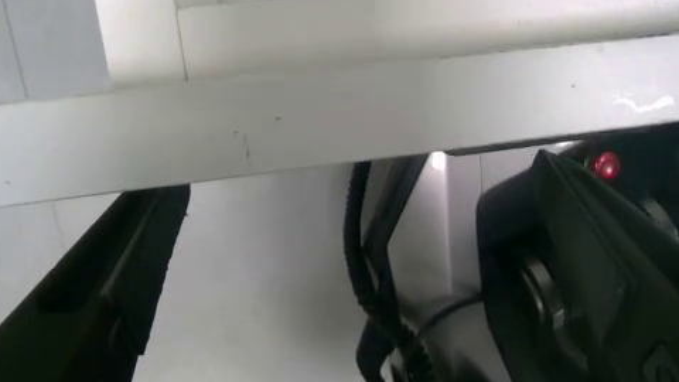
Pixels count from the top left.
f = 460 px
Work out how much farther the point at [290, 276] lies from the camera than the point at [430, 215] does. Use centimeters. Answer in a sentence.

My estimate is 22.5 centimetres.

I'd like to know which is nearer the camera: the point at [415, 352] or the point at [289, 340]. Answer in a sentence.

The point at [415, 352] is nearer.

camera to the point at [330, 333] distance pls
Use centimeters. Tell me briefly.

70.0 centimetres from the camera.

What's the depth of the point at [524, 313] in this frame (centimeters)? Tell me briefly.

Close to 50.1 centimetres.

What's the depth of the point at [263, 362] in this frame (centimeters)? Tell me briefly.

Maybe 69.4 centimetres.

